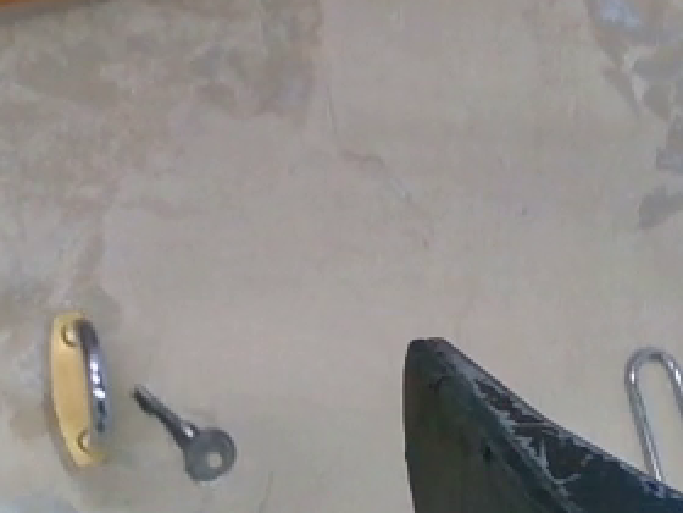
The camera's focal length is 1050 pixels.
- Estimate how far from the lens the loose key at [189, 443] is.
- 36.7 cm.
- How far is the spot at [206, 416] from where the picture was taken?
- 37.2 cm.
- distance from camera to the spot at [281, 418]?
- 38.1 cm.
- Would you say the spot at [240, 35] sits under 60 cm away from the camera? True or false?
- True.
